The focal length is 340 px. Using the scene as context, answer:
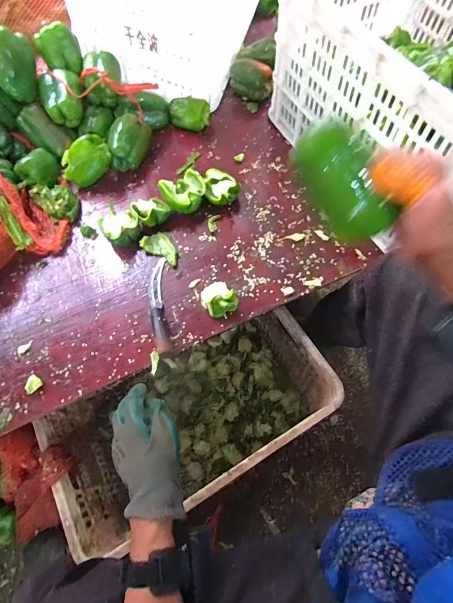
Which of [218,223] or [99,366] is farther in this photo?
[218,223]

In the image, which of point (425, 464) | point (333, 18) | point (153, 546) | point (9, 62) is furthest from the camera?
point (9, 62)

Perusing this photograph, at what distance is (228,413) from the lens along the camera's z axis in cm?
77.8

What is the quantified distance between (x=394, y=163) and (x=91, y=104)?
74.8cm

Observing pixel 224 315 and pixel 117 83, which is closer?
pixel 224 315

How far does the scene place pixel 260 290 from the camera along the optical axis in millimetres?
620

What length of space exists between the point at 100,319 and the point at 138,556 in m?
0.37

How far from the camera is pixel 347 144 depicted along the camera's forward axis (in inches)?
10.75

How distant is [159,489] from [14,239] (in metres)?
0.53

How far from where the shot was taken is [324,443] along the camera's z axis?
2.648 ft

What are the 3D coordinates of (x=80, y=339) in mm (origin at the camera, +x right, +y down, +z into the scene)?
(-255, 67, 592)

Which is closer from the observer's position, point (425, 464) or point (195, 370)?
point (425, 464)

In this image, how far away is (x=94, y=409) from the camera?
85.1 cm

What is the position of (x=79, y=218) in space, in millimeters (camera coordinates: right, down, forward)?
(-303, -171, 698)

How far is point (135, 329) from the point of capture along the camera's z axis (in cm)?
59.6

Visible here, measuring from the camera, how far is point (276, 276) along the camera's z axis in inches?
24.81

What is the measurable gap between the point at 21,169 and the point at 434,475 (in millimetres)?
859

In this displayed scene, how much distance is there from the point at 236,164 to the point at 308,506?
2.558 feet

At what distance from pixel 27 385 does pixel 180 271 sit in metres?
0.32

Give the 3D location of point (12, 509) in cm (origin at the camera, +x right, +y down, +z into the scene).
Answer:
(-44.7, 43.5, 70.6)

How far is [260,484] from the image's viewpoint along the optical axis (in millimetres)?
772

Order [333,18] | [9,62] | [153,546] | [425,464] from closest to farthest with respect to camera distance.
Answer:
1. [153,546]
2. [425,464]
3. [333,18]
4. [9,62]

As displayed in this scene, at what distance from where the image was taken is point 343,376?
880mm
